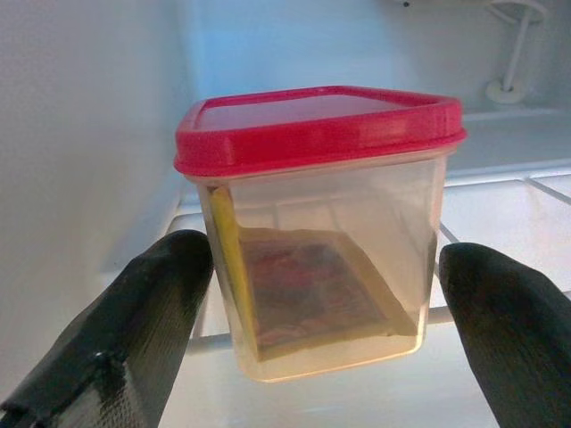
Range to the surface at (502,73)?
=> 12.7 inches
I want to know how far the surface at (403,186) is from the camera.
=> 3.1 inches
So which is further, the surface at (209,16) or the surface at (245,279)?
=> The surface at (209,16)
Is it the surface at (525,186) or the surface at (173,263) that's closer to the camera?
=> The surface at (173,263)
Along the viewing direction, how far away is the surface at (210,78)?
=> 12.0 inches
